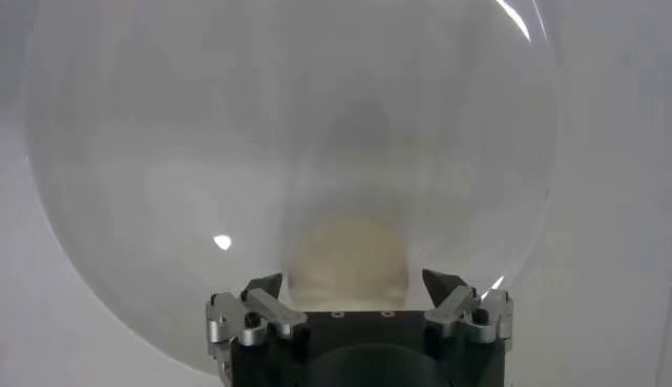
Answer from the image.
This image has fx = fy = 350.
| straight-line distance the surface at [132, 142] to the surface at [56, 98] | 0.04 m. |
| the surface at [589, 227] camera distance | 0.27 m. |
| the surface at [56, 98] camera distance | 0.18 m. |
| proximity winner the surface at [522, 277] vs the surface at [526, 46] | The surface at [526, 46]. |
| the surface at [540, 267] depth value | 0.27 m. |
| distance from camera to the surface at [132, 142] | 0.20 m. |
| the surface at [132, 219] depth from viewpoint | 0.20 m. |
